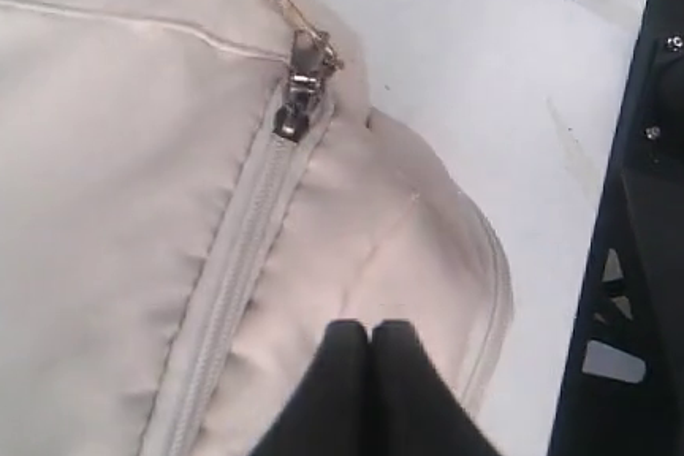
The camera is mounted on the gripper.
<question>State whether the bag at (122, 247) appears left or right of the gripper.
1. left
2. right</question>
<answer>1</answer>
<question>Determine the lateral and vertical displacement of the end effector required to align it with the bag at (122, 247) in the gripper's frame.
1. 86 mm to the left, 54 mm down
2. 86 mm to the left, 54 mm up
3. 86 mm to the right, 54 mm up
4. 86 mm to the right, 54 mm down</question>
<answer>1</answer>
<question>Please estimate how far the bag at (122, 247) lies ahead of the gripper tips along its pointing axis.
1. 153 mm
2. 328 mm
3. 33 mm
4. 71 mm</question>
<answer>1</answer>
